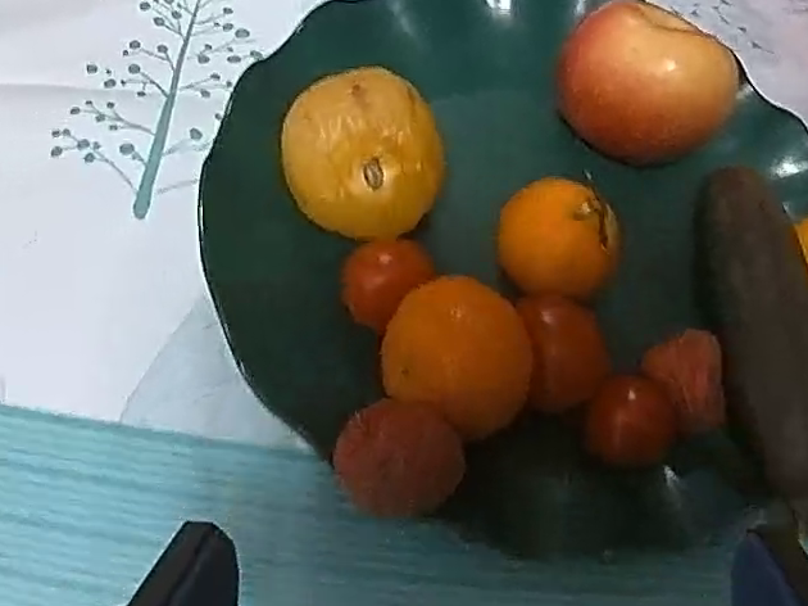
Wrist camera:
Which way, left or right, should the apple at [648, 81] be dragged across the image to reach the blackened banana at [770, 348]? right
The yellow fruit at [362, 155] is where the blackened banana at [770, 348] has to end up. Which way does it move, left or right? left
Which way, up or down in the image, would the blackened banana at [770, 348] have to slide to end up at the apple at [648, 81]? up
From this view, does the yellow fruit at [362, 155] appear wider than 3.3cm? Yes.
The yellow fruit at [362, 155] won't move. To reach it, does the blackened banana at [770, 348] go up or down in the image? up
